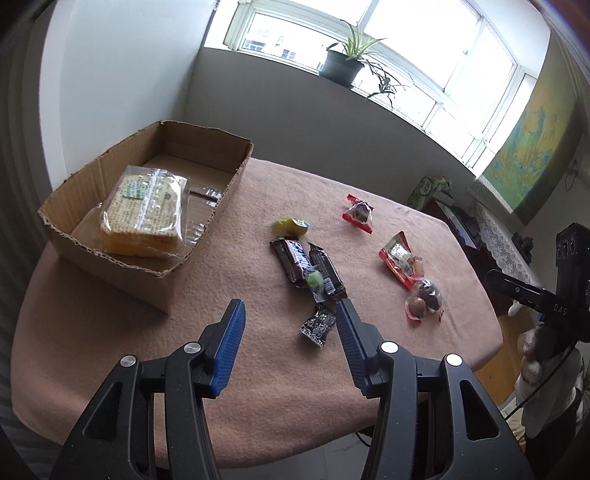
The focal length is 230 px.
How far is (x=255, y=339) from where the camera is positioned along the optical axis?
183 millimetres

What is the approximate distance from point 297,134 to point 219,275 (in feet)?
2.408

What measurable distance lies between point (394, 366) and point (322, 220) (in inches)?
11.56

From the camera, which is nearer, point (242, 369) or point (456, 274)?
point (242, 369)

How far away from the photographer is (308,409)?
153mm

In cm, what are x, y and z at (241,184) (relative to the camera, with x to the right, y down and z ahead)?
(-7.6, -9.2, 33.5)

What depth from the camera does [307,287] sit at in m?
0.223

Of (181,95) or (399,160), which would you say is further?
(399,160)

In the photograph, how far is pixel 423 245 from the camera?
0.429 metres

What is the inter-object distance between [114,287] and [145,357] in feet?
0.239

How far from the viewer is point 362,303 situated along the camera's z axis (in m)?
0.258

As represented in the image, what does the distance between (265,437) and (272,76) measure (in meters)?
0.868

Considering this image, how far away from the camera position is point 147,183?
20.0cm

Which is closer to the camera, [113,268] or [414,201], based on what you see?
[113,268]

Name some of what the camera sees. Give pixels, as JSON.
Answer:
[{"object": "cardboard box", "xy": [207, 236]}]

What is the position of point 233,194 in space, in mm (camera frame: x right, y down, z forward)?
(-83, -72, 313)

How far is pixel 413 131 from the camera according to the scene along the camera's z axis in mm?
799

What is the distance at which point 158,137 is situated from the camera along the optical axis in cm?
28.8
